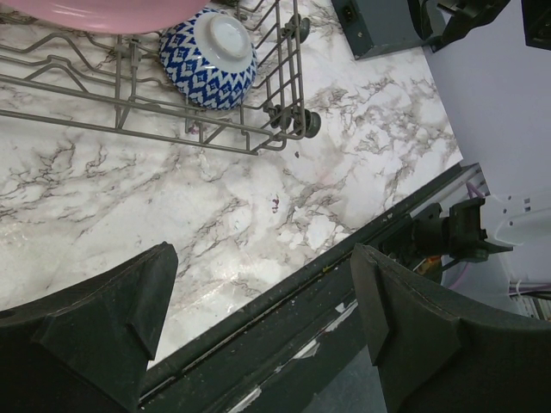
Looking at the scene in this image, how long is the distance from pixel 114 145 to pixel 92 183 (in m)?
0.045

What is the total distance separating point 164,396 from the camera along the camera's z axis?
1.075 ft

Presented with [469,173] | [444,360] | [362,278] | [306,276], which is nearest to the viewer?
[444,360]

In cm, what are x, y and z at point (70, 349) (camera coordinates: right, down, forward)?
(-4.7, 3.1, 7.5)

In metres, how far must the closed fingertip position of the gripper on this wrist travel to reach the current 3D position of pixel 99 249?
0.232

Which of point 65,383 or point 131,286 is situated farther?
point 131,286

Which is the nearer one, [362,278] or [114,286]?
[114,286]

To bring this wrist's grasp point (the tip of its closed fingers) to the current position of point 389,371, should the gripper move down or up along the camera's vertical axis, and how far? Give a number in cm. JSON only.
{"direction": "down", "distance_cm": 3.1}

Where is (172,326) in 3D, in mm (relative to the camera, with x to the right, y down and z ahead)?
(-108, 118, 342)

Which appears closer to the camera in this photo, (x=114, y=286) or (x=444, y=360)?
(x=444, y=360)

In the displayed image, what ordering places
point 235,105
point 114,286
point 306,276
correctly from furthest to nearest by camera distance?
point 306,276 → point 235,105 → point 114,286

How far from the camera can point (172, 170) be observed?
36.7 cm

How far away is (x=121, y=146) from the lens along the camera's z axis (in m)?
0.341

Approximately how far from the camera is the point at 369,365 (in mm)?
484

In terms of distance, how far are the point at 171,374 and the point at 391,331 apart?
302 mm

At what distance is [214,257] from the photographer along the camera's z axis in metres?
0.379

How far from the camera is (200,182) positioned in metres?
0.383

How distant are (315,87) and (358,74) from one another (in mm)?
116

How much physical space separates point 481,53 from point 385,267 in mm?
772

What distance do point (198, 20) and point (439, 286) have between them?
359mm

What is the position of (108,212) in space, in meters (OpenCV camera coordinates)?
(-0.165, 0.002, 0.324)

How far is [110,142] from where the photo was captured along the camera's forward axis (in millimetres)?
335

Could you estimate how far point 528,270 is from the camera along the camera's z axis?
755mm

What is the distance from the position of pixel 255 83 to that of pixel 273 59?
56 millimetres

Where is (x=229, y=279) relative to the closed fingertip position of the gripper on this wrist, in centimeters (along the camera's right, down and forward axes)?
(-4.9, 5.9, 23.6)

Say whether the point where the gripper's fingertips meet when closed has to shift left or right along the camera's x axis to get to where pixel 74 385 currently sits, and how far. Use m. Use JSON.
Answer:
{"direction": "left", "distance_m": 0.040}

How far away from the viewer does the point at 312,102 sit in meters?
0.507
